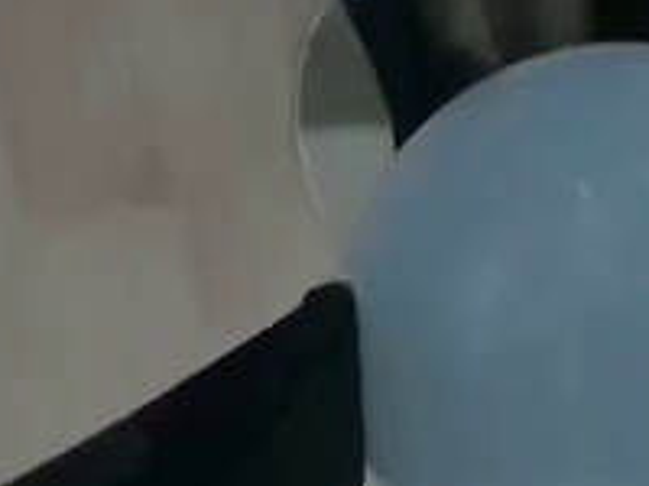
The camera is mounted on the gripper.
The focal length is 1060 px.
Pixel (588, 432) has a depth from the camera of 98 millimeters.
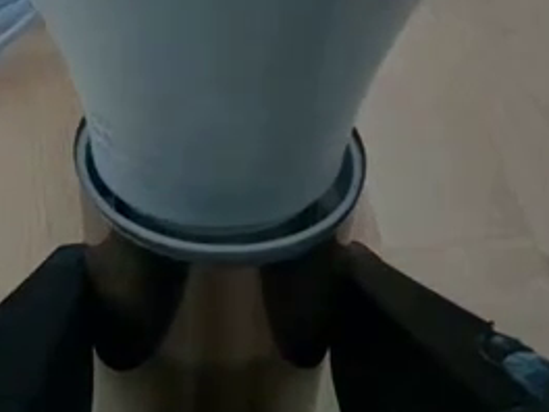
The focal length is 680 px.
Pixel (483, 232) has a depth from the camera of 211 millimeters.
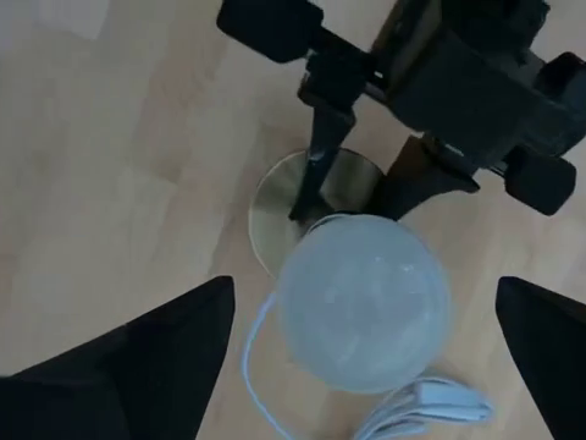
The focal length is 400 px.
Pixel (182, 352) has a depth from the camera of 80 millimeters.
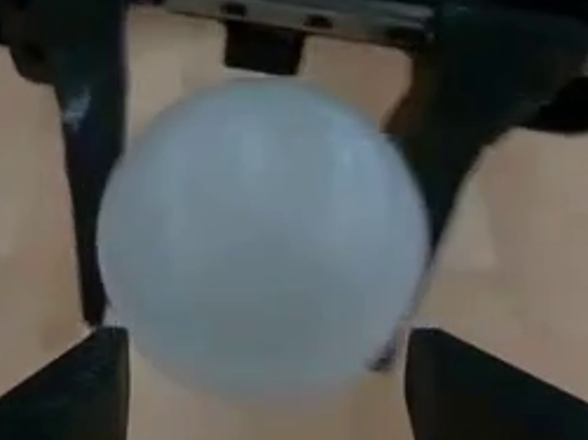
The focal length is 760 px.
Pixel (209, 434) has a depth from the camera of 345 millimeters.
